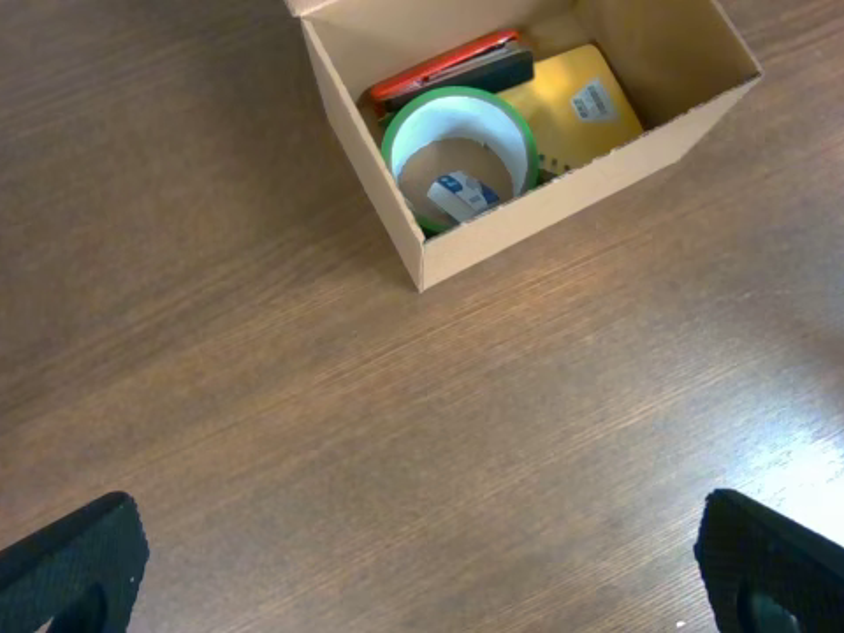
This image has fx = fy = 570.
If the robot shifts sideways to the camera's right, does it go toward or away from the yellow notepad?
toward
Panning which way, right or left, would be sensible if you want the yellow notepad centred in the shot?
right
